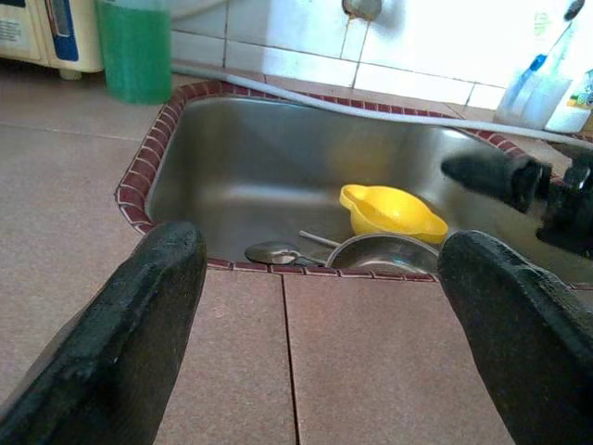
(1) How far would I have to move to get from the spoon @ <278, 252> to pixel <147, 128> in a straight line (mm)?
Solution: 208 millimetres
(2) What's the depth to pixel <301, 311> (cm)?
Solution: 18.1 centimetres
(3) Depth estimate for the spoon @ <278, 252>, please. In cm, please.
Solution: 45.4 centimetres
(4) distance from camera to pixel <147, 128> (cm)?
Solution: 31.6 centimetres
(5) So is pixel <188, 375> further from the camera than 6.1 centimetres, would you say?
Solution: yes
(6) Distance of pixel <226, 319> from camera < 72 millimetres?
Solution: no
